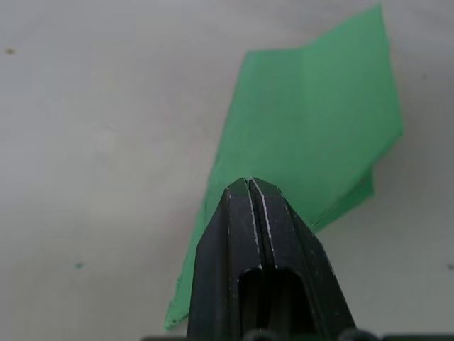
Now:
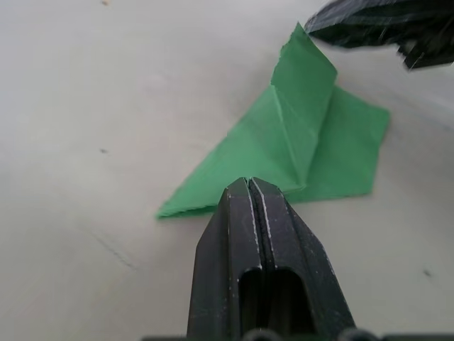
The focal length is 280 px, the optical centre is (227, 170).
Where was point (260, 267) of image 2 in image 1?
on the gripper
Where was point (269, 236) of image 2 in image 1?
on the gripper
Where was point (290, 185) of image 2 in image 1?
hidden
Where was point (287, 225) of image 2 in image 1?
on the gripper
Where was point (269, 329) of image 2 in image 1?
on the gripper
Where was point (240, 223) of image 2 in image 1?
on the gripper
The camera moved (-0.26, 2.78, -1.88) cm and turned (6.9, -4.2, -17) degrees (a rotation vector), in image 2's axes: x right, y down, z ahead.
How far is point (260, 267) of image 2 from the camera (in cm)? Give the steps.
In image 1: it moves with the camera, so can't triangulate
Depth by eye ≈ 5.8 cm
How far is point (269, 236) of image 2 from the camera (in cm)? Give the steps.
In image 1: it moves with the camera, so can't triangulate
Depth by eye ≈ 6.4 cm
